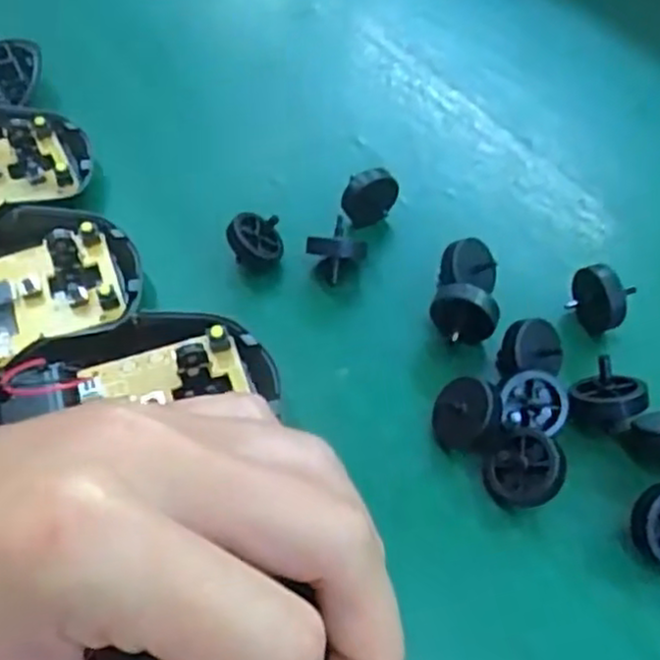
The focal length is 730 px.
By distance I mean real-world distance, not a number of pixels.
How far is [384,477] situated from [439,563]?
29mm

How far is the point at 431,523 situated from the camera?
0.196 meters

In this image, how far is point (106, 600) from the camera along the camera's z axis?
110mm

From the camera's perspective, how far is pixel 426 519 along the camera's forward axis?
0.646 feet

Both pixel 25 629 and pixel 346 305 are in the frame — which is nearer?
pixel 25 629

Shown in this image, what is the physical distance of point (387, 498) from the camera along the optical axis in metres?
0.203

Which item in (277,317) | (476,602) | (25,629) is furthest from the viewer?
(277,317)

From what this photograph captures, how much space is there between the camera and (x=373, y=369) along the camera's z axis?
0.227 m

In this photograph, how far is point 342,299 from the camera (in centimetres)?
24.4

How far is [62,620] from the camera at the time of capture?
109 mm

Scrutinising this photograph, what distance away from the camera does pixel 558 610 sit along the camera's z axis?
0.590 ft

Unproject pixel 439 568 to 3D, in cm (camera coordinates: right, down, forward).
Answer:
(2.8, 6.1, 18.8)

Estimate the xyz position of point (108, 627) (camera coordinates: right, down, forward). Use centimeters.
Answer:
(-3.5, 4.7, 11.1)

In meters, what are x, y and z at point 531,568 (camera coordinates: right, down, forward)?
(0.050, 0.060, 0.185)

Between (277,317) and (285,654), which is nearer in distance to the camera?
(285,654)

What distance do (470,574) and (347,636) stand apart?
0.180 feet

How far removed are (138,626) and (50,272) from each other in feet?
0.506

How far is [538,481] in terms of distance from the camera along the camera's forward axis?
18.9 cm

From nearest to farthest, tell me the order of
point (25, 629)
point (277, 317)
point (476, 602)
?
point (25, 629)
point (476, 602)
point (277, 317)

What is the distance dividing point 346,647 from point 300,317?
0.119 meters

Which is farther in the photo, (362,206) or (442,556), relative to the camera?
(362,206)

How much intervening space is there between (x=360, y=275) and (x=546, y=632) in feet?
0.402
